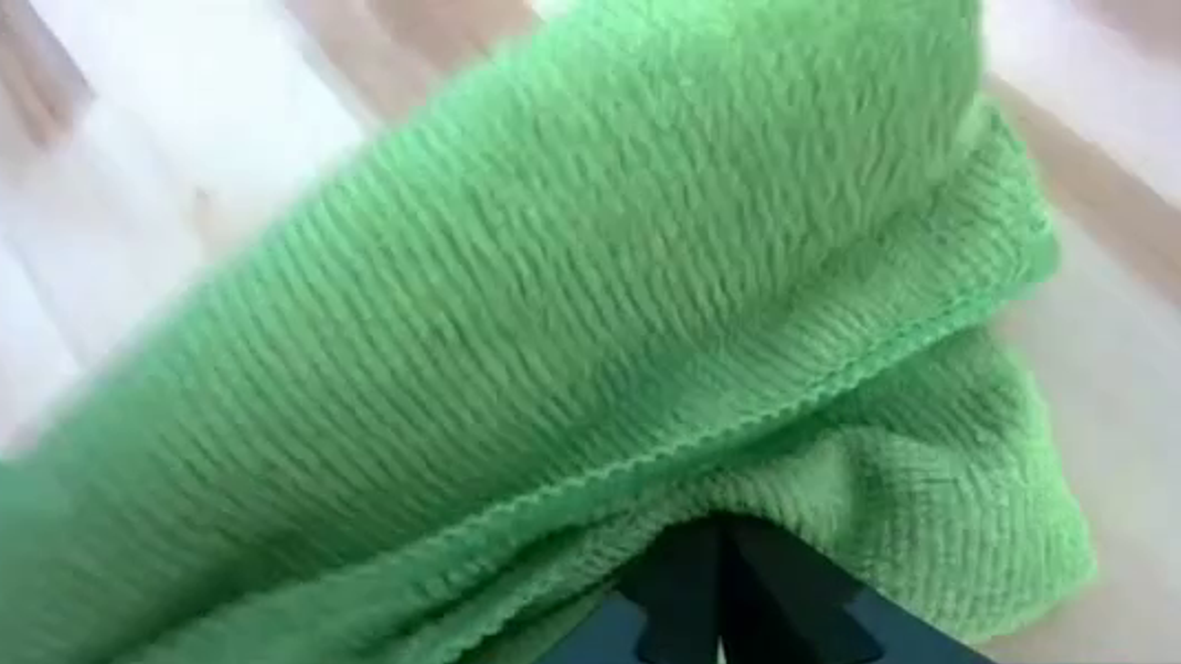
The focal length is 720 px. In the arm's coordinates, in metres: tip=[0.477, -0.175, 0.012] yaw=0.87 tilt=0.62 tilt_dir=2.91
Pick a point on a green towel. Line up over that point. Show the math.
Green towel: pixel (601, 323)
Going straight down, the gripper lands at: (726, 531)
Offset right in the image ≈ -0.006 m
Offset up in the image ≈ 0.024 m
Image right, in the arm's axes = (cos(yaw), sin(yaw)) = (cos(0.87), sin(0.87)) = (0.645, 0.764)
Image up, in the arm's axes = (-sin(yaw), cos(yaw)) = (-0.764, 0.645)
Move = offset right * image right + offset up * image up = -0.006 * (0.645, 0.764) + 0.024 * (-0.764, 0.645) = (-0.022, 0.011) m
New position = tip + move = (0.477, -0.175) + (-0.022, 0.011) = (0.455, -0.164) m
Distance to move = sqrt((-0.022)^2 + 0.011^2) = 0.025 m
Already lined up (within 0.02 m)? 0.025 >= 0.02, so no
